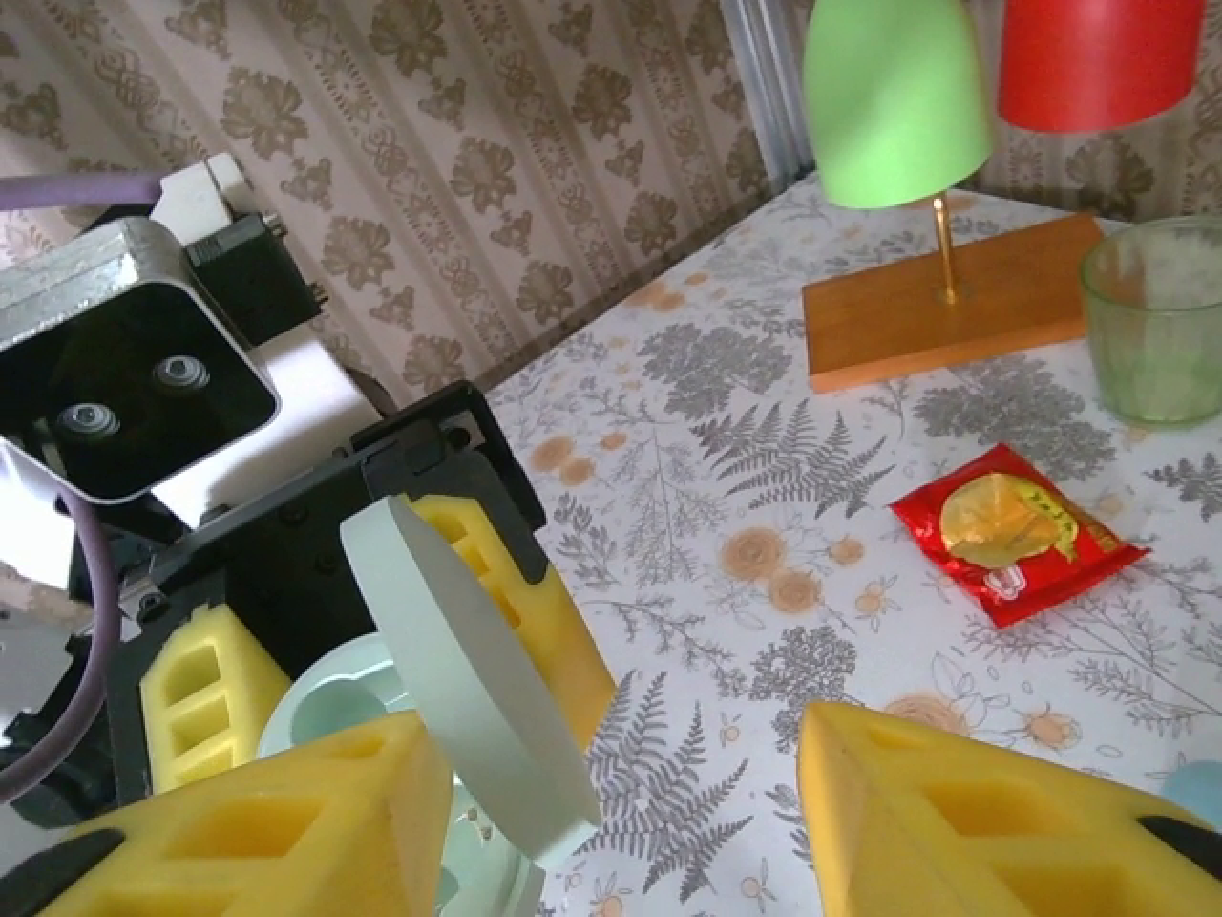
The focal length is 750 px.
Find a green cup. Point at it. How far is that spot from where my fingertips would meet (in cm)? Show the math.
Where the fingertips would meet: at (626, 742), depth ≈ 9.3 cm
Green cup: at (1156, 316), depth ≈ 35.5 cm
Ahead = object depth - fingertip depth = 35.5 - 9.3 = 26.2 cm
Right of the fingertips ≈ 25.9 cm
Down from the fingertips ≈ -10.4 cm
Straight-line distance = √(ahead² + right² + down²) = √(26.2² + 25.9² + (-10.4)²) = 38.3 cm
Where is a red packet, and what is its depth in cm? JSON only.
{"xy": [1012, 533], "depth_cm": 38.4}
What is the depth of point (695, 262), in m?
0.754
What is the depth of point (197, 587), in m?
0.157
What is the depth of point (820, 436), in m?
0.512
